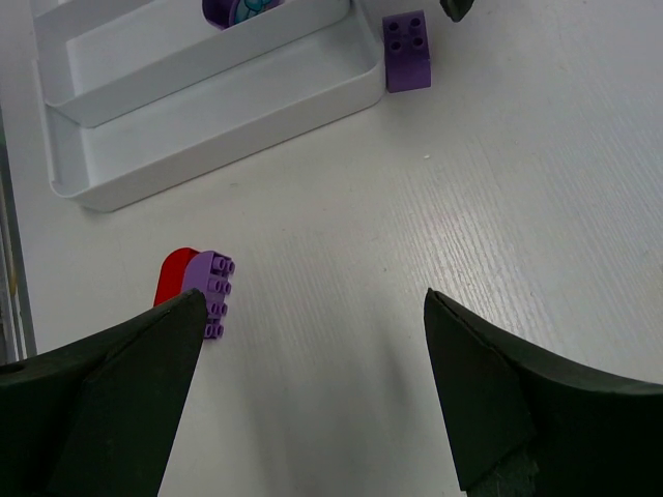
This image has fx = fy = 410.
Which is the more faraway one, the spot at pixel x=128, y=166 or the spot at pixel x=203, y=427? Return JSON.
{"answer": "spot at pixel x=128, y=166"}

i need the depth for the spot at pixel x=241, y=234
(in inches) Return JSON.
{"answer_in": 12.5}

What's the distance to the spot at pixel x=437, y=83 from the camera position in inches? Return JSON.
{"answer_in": 12.2}

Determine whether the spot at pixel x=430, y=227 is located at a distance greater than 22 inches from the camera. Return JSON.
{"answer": false}

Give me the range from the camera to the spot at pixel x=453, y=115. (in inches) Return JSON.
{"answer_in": 11.9}

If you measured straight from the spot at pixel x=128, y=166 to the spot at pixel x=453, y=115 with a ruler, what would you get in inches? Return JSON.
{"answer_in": 10.6}

